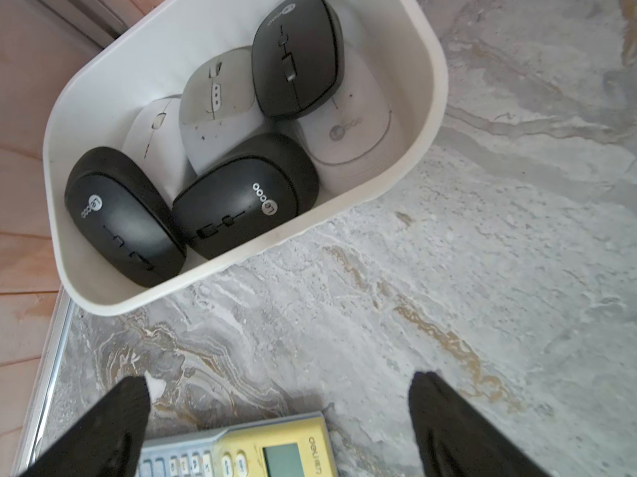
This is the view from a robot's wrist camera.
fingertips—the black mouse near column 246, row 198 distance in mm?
108
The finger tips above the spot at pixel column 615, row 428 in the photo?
yes
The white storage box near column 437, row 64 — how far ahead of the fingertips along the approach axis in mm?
88
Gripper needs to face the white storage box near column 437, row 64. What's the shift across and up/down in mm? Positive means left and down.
(-69, -77)
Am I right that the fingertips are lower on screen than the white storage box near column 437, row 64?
yes
